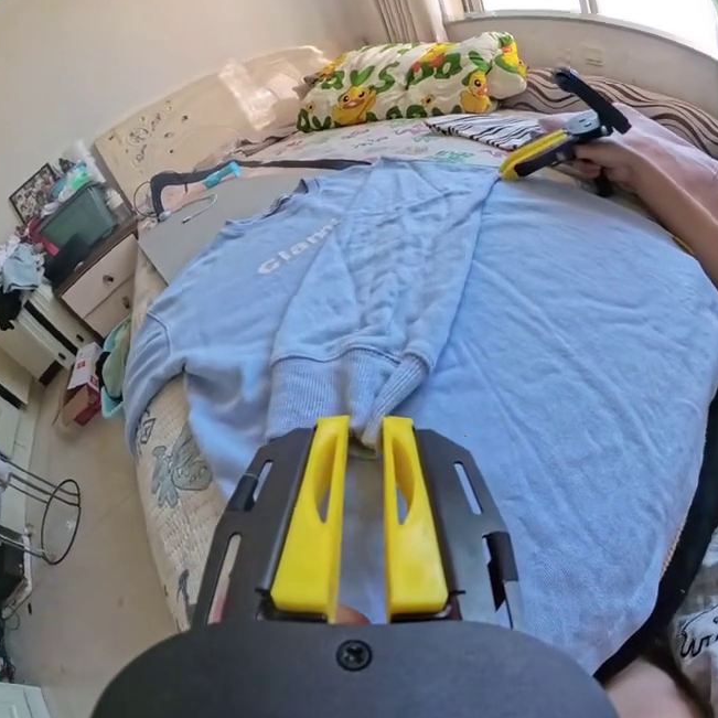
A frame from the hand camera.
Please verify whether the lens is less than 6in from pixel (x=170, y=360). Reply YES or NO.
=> NO
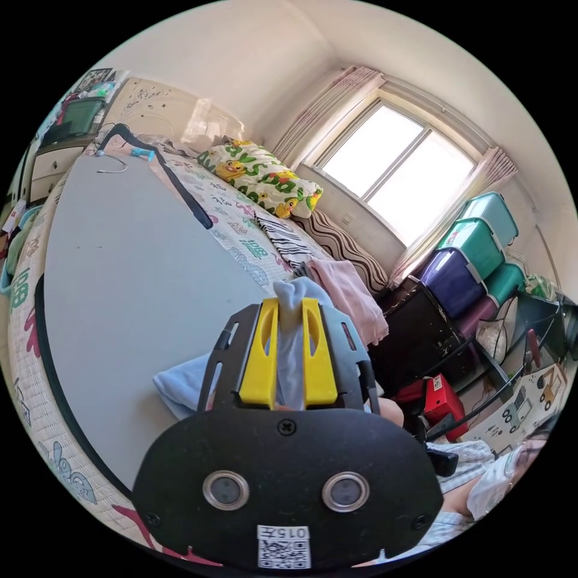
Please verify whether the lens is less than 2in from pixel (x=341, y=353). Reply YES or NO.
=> NO
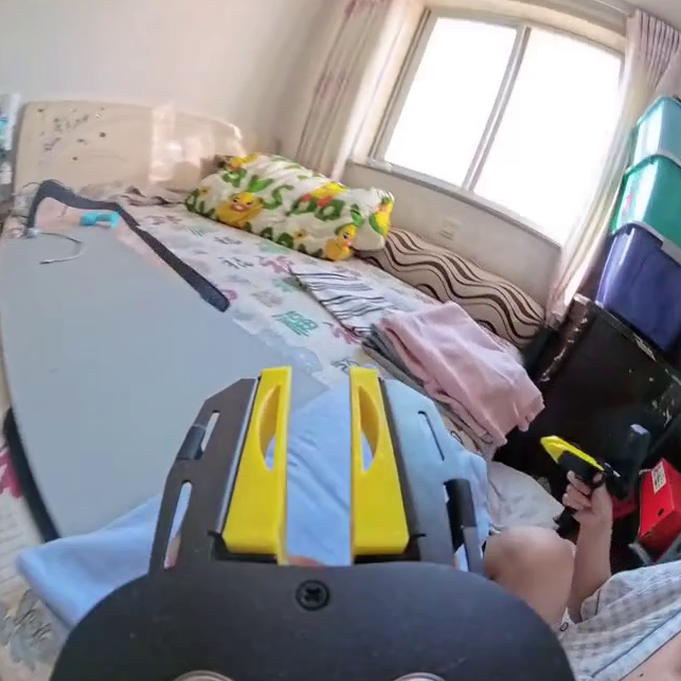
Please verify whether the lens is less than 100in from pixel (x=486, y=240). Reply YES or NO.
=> YES
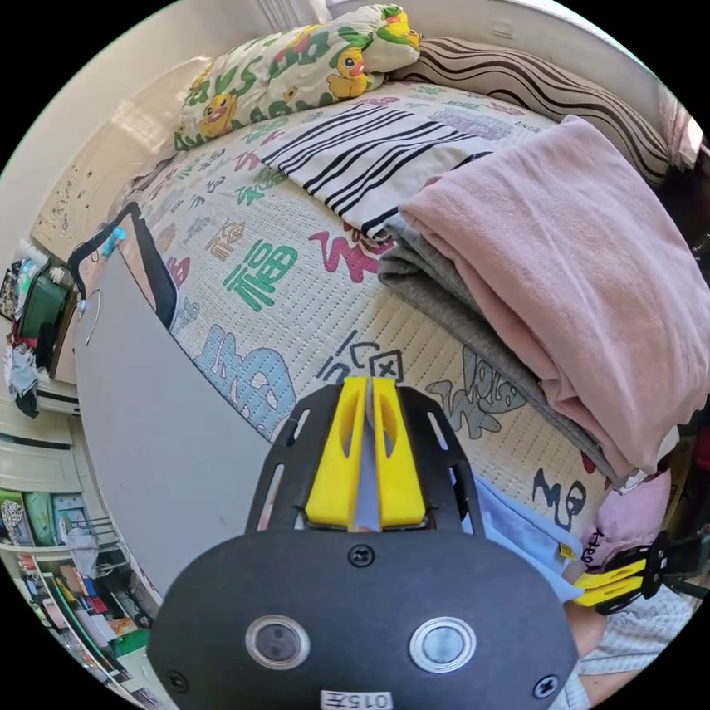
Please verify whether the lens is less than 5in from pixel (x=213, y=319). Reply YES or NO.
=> NO
